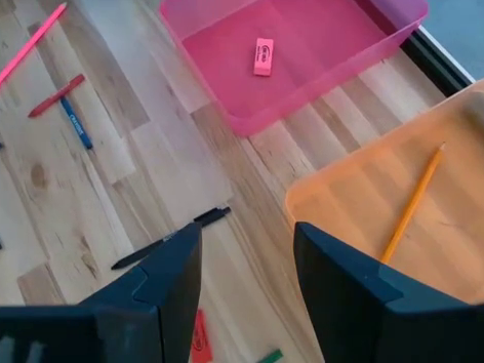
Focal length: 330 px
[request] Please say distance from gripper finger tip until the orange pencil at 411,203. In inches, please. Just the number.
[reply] 12.6
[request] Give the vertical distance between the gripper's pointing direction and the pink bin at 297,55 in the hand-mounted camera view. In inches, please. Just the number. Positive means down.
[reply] -2.1
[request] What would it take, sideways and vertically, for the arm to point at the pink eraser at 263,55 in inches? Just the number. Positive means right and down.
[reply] [1.7, -2.1]
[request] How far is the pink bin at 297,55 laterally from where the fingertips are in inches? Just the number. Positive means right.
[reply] 3.5
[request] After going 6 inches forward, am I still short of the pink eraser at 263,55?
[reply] yes
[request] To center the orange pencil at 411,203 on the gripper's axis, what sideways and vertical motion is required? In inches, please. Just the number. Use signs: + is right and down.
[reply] [7.8, 3.8]
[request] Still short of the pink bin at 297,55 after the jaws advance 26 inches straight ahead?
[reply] no
